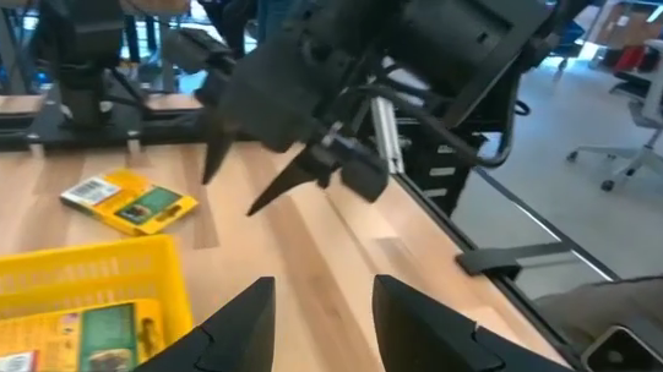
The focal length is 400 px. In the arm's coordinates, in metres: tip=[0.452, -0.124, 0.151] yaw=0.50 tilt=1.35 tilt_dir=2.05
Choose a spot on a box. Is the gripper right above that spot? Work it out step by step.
Box: pixel (129, 203)
Going straight down, the gripper lands: below the image
Gap right in the image ~ -0.163 m
Gap up in the image ~ 0.255 m
Image right, in the arm's axes = (cos(yaw), sin(yaw)) = (cos(0.50), sin(0.50)) = (0.878, 0.479)
Image up, in the arm's axes = (-sin(yaw), cos(yaw)) = (-0.479, 0.878)
Move = gap right * image right + gap up * image up = -0.163 * (0.878, 0.479) + 0.255 * (-0.479, 0.878) = (-0.265, 0.146) m
Target = tip + move = (0.452, -0.124) + (-0.265, 0.146) = (0.187, 0.022) m
Length of the move = sqrt((-0.265)**2 + 0.146**2) = 0.303 m
Lined up (within 0.02 m)? 0.303 >= 0.02, so no
